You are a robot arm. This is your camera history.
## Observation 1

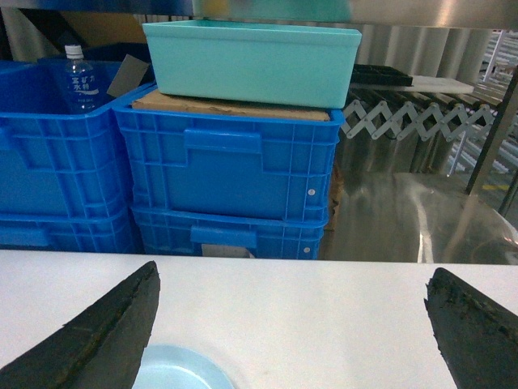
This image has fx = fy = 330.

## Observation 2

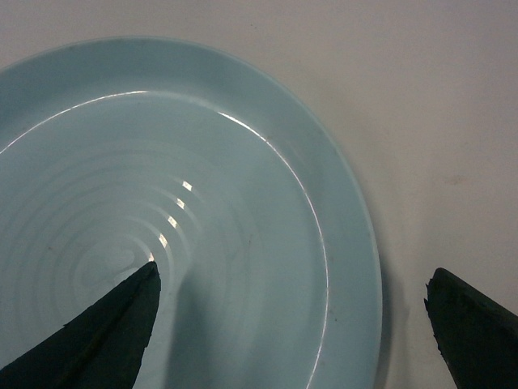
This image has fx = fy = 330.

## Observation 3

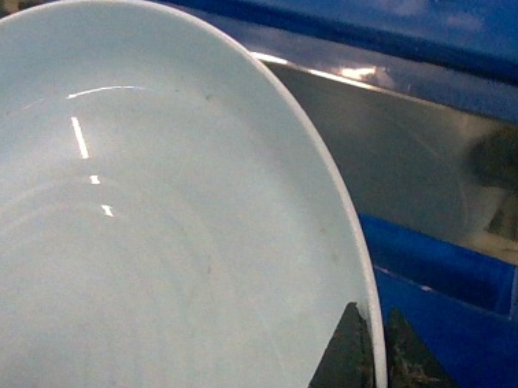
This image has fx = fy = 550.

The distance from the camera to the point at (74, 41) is 0.143 metres.
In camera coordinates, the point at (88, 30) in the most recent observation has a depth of 0.139 metres.
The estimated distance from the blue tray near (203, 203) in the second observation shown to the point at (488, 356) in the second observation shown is 0.094 metres.
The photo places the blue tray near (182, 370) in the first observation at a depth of 0.336 metres.
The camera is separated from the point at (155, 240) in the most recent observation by 0.134 metres.
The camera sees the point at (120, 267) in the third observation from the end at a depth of 0.466 metres.
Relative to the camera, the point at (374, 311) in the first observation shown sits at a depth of 0.420 metres.
